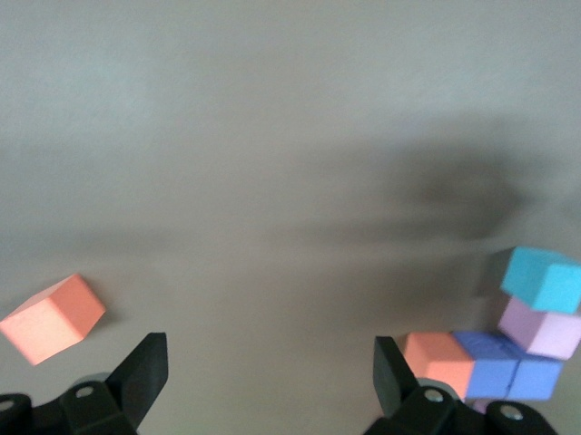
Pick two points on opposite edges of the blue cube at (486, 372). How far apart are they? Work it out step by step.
True size ≈ 8.3 cm
Edges: (486, 333), (486, 397)
Apparent size = 397 - 333 = 64 px
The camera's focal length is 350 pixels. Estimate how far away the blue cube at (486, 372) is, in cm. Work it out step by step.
Depth = focal length × true size / apparent size = 350 × 8.3 / 64 = 45.4 cm
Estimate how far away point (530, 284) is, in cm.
42.7
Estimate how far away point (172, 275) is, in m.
0.428
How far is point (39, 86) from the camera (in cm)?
35.6
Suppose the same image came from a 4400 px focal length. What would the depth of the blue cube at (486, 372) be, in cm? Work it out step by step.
Depth = focal length × true size / apparent size = 4400 × 8.3 / 64 = 570.6 cm
